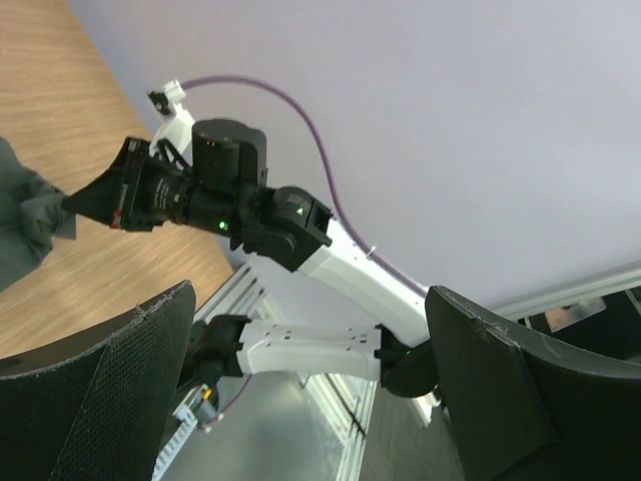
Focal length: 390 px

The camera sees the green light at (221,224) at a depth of 16 inches.
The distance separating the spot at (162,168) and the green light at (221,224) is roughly 4 inches.
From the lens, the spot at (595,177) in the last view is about 26 inches away.
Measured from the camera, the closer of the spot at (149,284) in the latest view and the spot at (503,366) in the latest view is the spot at (503,366) in the latest view.
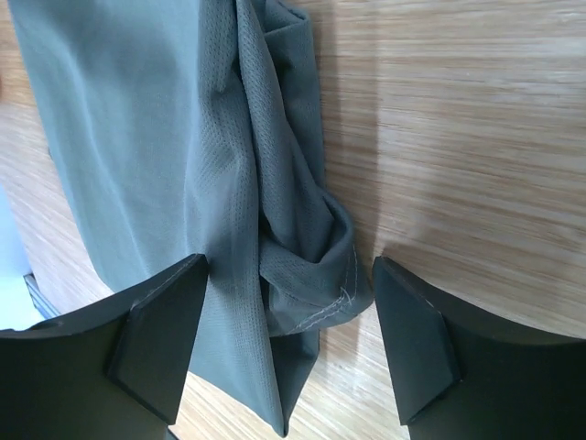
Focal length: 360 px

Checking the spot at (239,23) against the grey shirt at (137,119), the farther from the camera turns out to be the grey shirt at (137,119).
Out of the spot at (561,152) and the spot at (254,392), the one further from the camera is the spot at (254,392).
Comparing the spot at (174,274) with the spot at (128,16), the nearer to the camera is the spot at (174,274).
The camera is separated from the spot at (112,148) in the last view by 8 inches.
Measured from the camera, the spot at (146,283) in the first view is 25 inches away.
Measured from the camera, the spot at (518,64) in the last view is 4 inches away.
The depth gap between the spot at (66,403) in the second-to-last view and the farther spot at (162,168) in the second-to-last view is 14 inches.
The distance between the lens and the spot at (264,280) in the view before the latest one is 36 inches.
